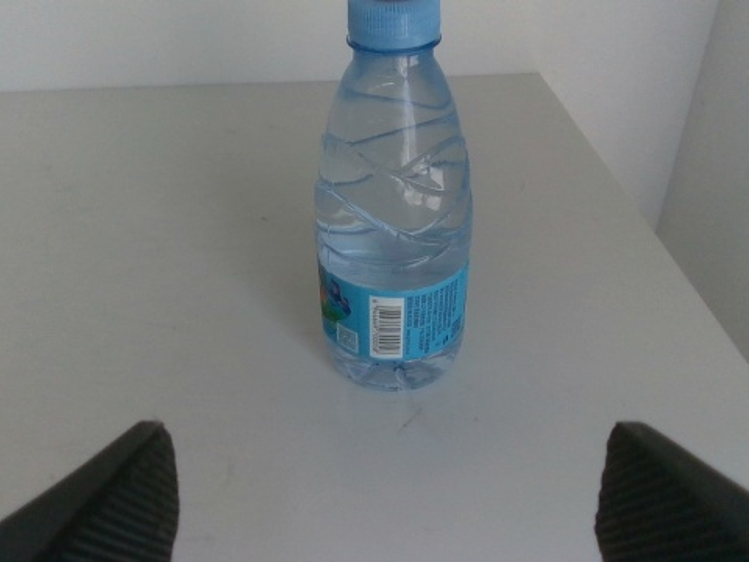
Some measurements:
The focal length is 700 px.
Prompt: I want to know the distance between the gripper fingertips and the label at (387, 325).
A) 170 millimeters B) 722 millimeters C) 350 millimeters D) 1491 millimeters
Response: A

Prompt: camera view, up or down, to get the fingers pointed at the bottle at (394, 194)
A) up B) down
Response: A

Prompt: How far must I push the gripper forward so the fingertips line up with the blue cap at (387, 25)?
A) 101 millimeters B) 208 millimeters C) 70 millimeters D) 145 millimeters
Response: D

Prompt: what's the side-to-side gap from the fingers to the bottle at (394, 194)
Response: Right: 7 millimeters.

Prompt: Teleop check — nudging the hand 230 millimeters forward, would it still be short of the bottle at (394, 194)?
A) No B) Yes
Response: A

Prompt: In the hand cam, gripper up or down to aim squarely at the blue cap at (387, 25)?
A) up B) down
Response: A

